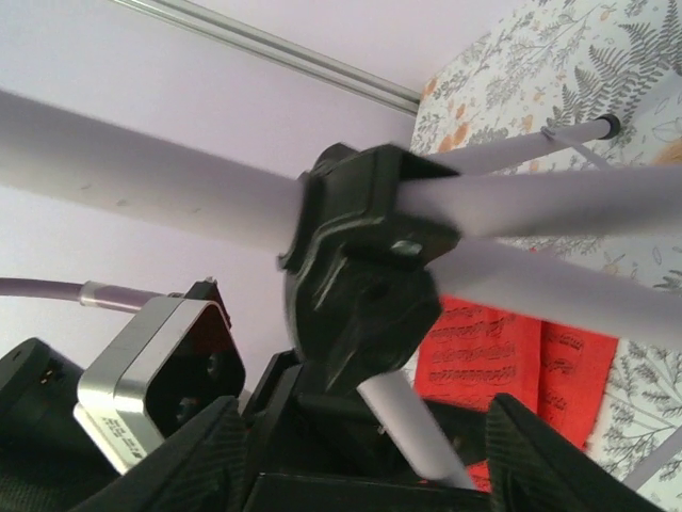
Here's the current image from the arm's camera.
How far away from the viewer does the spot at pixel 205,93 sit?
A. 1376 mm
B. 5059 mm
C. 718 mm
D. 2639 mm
C

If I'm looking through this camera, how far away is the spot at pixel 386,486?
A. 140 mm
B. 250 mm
A

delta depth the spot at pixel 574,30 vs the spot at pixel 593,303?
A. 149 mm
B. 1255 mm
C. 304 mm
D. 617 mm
C

